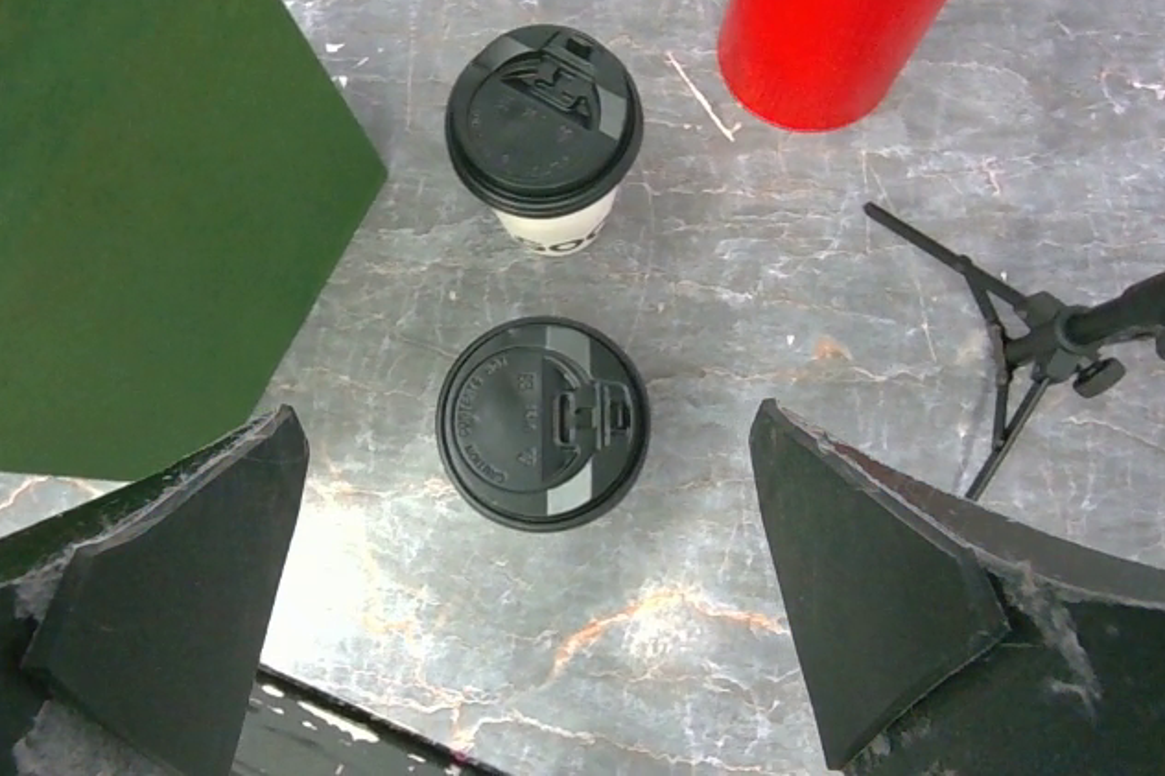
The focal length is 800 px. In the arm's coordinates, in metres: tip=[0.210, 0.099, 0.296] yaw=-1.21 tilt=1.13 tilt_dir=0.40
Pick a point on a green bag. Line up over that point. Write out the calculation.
Green bag: at (69, 185)
Going straight down, the gripper lands at: (569, 479)
Gap right in the picture: about -0.158 m
Gap up in the picture: about 0.091 m
Picture right, in the arm's axes = (cos(yaw), sin(yaw)) = (cos(-1.21), sin(-1.21)) = (0.353, -0.936)
Picture up, in the arm's axes = (-sin(yaw), cos(yaw)) = (0.936, 0.353)
Move = gap right * picture right + gap up * picture up = -0.158 * (0.353, -0.936) + 0.091 * (0.936, 0.353) = (0.029, 0.180) m
Goal = tip + move = (0.210, 0.099) + (0.029, 0.180) = (0.239, 0.279) m
Length of the move = sqrt(0.029^2 + 0.180^2) = 0.182 m
Lined up already (within 0.02 m)? 0.182 >= 0.02, so no
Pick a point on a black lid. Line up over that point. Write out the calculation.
Black lid: at (541, 411)
Going straight down, the gripper lands at: (569, 479)
Gap right in the picture: about -0.011 m
Gap up in the picture: about 0.028 m
Picture right, in the arm's axes = (cos(yaw), sin(yaw)) = (cos(-1.21), sin(-1.21)) = (0.353, -0.936)
Picture up, in the arm's axes = (-sin(yaw), cos(yaw)) = (0.936, 0.353)
Move = gap right * picture right + gap up * picture up = -0.011 * (0.353, -0.936) + 0.028 * (0.936, 0.353) = (0.022, 0.020) m
Goal = tip + move = (0.210, 0.099) + (0.022, 0.020) = (0.232, 0.119) m
Length of the move = sqrt(0.022^2 + 0.020^2) = 0.030 m
Lined up already (within 0.02 m)? 0.030 >= 0.02, so no
